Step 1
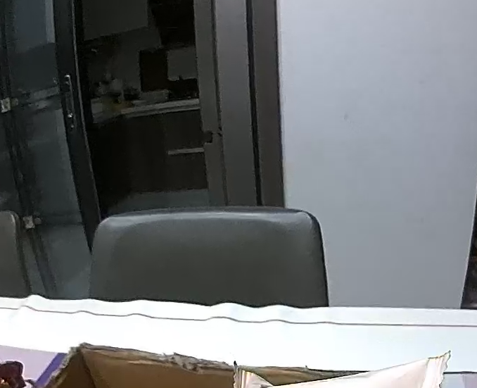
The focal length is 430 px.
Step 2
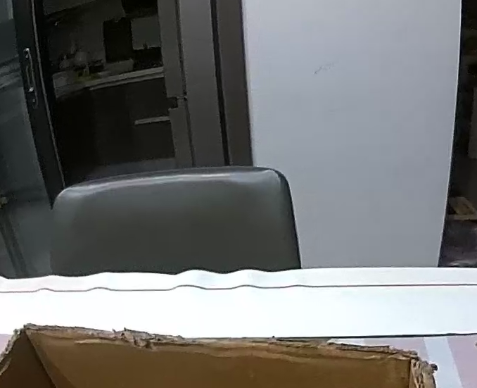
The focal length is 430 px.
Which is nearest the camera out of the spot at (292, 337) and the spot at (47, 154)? the spot at (292, 337)
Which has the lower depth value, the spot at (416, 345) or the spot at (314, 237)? the spot at (416, 345)
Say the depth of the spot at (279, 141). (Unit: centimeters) 127 cm
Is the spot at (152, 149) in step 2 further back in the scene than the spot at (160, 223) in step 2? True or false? true
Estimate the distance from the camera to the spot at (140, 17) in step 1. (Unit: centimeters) 338 cm
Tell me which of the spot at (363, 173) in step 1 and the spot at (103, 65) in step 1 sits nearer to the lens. the spot at (363, 173) in step 1
